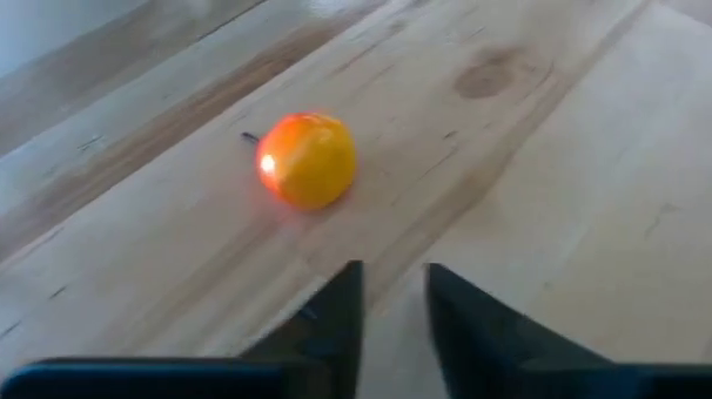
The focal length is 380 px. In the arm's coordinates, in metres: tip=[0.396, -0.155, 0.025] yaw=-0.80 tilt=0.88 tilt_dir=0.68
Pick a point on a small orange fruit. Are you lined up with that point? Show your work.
Small orange fruit: at (306, 157)
Going straight down, the gripper lands at: (382, 300)
Offset right in the picture ≈ -0.027 m
Offset up in the picture ≈ 0.039 m
Picture right, in the arm's axes = (cos(yaw), sin(yaw)) = (cos(-0.80), sin(-0.80)) = (0.697, -0.717)
Picture up, in the arm's axes = (-sin(yaw), cos(yaw)) = (0.717, 0.697)
Move = offset right * picture right + offset up * picture up = -0.027 * (0.697, -0.717) + 0.039 * (0.717, 0.697) = (0.009, 0.047) m
Goal = tip + move = (0.396, -0.155) + (0.009, 0.047) = (0.405, -0.108) m
Length of the move = sqrt(0.009^2 + 0.047^2) = 0.048 m
Lined up (within 0.02 m)? 0.048 >= 0.02, so no
